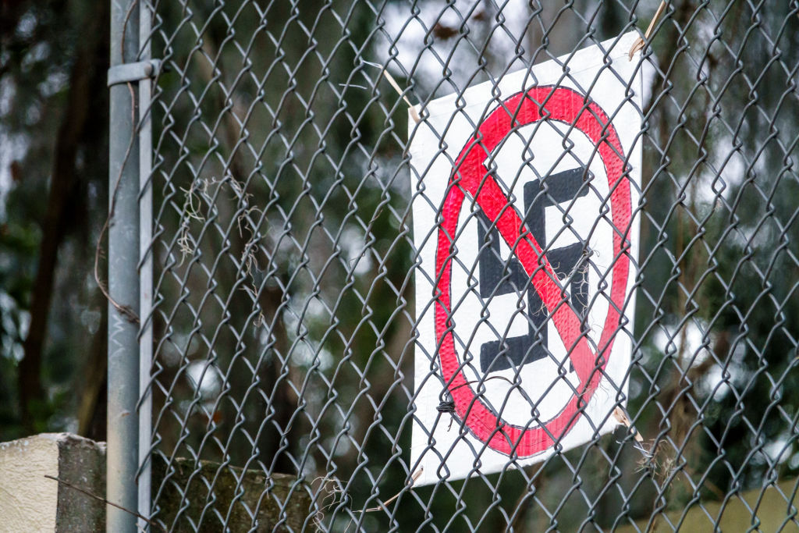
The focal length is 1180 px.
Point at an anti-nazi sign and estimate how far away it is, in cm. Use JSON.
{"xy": [526, 264], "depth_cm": 156.5}
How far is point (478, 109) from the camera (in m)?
1.618
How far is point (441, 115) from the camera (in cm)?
163.2
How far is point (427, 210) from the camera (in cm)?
162.8
